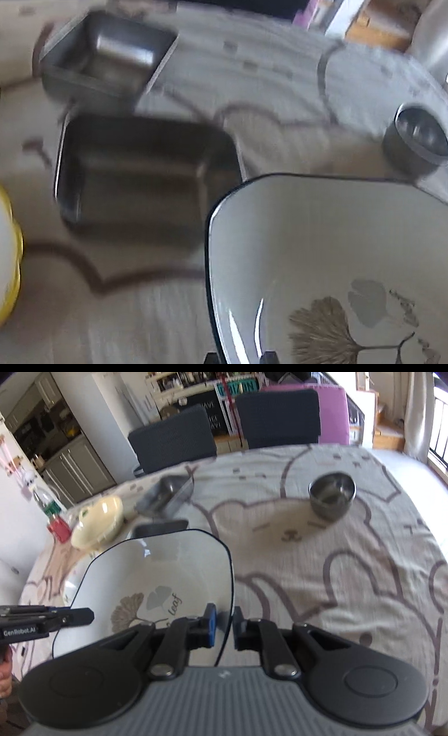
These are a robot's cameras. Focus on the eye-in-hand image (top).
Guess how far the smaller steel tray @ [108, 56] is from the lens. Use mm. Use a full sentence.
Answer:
The depth of the smaller steel tray @ [108, 56] is 454mm.
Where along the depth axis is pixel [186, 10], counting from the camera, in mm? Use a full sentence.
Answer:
The range from the camera to pixel [186, 10] is 573mm.
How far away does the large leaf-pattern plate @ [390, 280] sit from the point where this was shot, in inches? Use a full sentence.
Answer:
From where the picture was taken, the large leaf-pattern plate @ [390, 280] is about 8.2in away.
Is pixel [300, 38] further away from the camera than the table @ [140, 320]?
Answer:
yes
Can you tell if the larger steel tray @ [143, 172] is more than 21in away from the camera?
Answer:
no
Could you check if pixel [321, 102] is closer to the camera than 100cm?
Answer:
yes
